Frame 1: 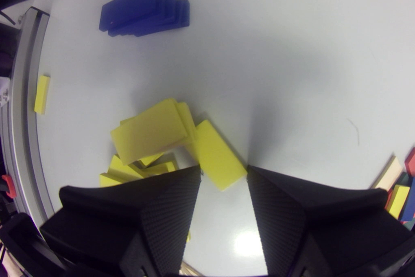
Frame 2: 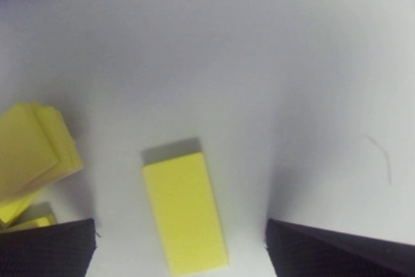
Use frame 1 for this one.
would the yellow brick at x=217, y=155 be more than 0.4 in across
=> yes
